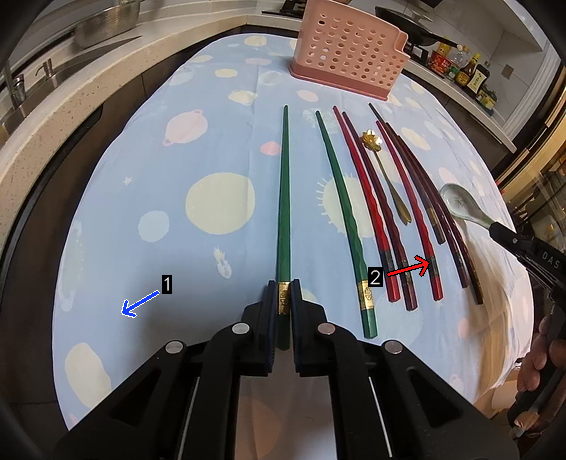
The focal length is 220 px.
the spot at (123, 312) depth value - 0.100 metres.
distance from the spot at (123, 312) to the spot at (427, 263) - 0.232 metres.
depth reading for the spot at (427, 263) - 0.159 metres.
